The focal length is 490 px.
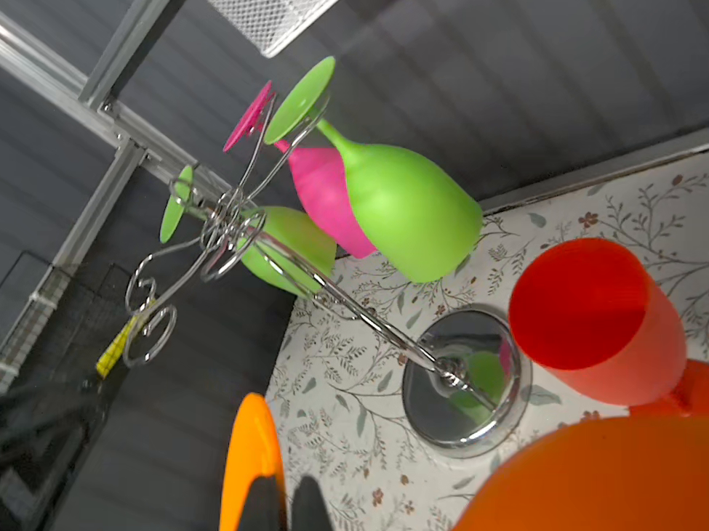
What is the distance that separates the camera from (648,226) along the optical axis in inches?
19.59

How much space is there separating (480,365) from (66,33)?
0.667 m

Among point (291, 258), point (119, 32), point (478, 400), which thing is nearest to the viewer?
point (291, 258)

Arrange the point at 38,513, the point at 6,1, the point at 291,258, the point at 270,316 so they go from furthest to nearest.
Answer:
the point at 270,316, the point at 6,1, the point at 291,258, the point at 38,513

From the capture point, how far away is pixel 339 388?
692 millimetres

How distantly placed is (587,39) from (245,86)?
389mm

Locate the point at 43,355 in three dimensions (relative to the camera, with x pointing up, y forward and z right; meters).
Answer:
(-0.113, 0.617, -0.420)

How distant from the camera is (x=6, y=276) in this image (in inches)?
23.72

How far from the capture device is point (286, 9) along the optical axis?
35.4 centimetres

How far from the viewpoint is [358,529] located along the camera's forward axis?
1.851ft

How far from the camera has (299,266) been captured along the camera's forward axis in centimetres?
46.6

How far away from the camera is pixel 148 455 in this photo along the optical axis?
0.711 metres

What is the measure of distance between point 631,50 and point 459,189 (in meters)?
0.229

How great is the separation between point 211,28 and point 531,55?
14.00 inches

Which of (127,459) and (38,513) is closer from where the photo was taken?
(38,513)

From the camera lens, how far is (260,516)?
0.269 ft

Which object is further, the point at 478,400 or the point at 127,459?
the point at 127,459

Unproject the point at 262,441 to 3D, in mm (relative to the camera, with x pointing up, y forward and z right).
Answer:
(-36, 110, -21)

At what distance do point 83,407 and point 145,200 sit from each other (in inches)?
23.29

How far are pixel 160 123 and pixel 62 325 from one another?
32.2 centimetres

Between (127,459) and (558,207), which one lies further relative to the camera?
(127,459)

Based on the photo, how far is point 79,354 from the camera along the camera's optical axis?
0.640 metres

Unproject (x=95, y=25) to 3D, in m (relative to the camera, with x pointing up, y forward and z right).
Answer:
(0.302, 0.591, -0.347)
